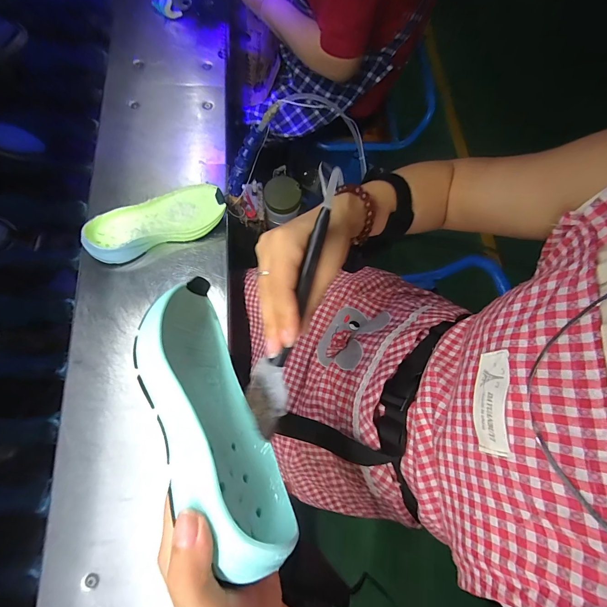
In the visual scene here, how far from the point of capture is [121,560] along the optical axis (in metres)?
0.409

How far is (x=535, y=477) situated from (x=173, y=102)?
2.583ft

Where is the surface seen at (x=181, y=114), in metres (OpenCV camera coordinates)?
(-0.246, -0.382, 0.626)

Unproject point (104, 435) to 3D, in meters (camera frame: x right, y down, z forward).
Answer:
(-0.281, 0.186, 0.442)

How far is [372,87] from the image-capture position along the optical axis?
72.9 cm

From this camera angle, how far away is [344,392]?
39.5 cm

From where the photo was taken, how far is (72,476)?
0.424m

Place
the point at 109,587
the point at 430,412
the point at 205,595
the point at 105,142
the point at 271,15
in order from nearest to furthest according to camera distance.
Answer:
the point at 205,595
the point at 430,412
the point at 109,587
the point at 105,142
the point at 271,15

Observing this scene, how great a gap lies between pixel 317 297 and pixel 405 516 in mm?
299

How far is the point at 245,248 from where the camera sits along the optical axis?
757 mm

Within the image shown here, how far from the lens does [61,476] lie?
0.424 meters

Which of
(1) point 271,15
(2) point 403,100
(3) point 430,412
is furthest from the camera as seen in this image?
(2) point 403,100

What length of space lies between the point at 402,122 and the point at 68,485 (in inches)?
42.18

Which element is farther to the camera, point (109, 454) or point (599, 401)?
point (109, 454)

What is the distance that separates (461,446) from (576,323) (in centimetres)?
11.5

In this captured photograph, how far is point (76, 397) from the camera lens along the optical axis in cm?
45.8

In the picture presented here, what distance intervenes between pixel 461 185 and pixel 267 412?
0.292m

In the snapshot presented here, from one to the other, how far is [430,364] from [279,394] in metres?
0.170

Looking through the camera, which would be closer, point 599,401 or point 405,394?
point 599,401

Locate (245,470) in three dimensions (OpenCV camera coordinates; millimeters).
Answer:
(-39, 113, 214)

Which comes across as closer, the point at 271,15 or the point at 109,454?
the point at 109,454

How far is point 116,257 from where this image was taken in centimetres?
49.4

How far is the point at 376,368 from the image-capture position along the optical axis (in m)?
0.372
